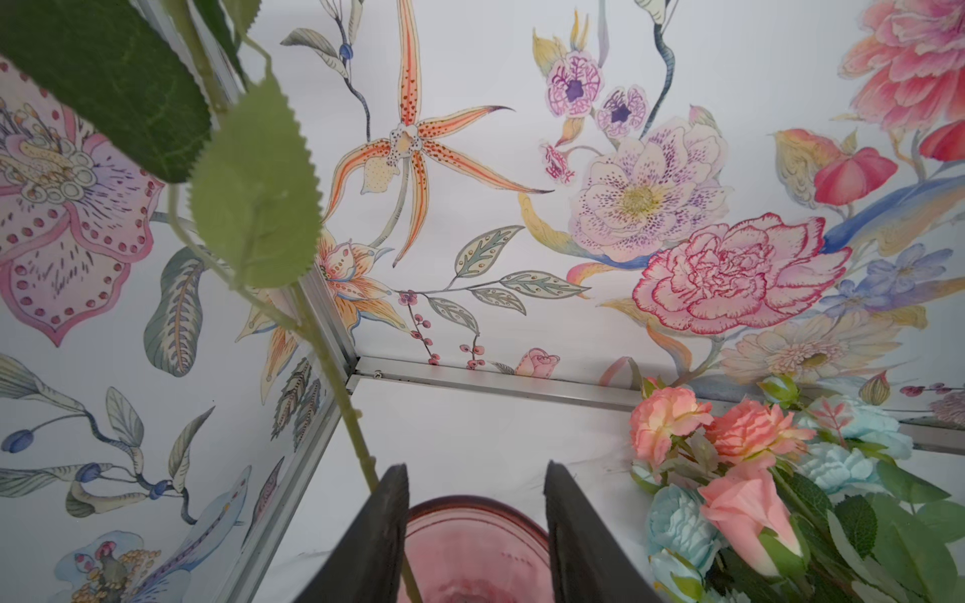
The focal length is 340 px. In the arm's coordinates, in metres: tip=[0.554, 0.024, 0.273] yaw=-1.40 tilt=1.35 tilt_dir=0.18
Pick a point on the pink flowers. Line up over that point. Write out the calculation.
Pink flowers: pixel (751, 428)
Going straight down, the gripper lands at: (485, 544)
Offset right in the picture ≈ 0.205 m
Offset up in the picture ≈ 0.098 m
Picture right, in the arm's axes = (cos(yaw), sin(yaw)) = (cos(-1.40), sin(-1.40)) = (0.170, -0.985)
Picture up, in the arm's axes = (-sin(yaw), cos(yaw)) = (0.985, 0.170)
Move = offset right × picture right + offset up × picture up = 0.205 × (0.170, -0.985) + 0.098 × (0.985, 0.170) = (0.131, -0.185) m
New position = tip + move = (0.554, 0.024) + (0.131, -0.185) = (0.685, -0.161) m
Length of the move = √(0.131² + (-0.185)²) = 0.227 m
Already lined up (within 0.02 m)? 0.227 ≥ 0.02, so no
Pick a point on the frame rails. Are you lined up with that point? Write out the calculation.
Frame rails: pixel (495, 384)
Going straight down, the gripper lands at: (485, 544)
Offset right in the picture ≈ 0.009 m
Offset up in the picture ≈ 0.228 m
Picture right, in the arm's axes = (cos(yaw), sin(yaw)) = (cos(-1.40), sin(-1.40)) = (0.170, -0.985)
Picture up, in the arm's axes = (-sin(yaw), cos(yaw)) = (0.985, 0.170)
Move = offset right × picture right + offset up × picture up = 0.009 × (0.170, -0.985) + 0.228 × (0.985, 0.170) = (0.226, 0.030) m
New position = tip + move = (0.554, 0.024) + (0.226, 0.030) = (0.780, 0.054) m
Length of the move = √(0.226² + 0.030²) = 0.228 m
Lined up (within 0.02 m)? 0.228 ≥ 0.02, so no
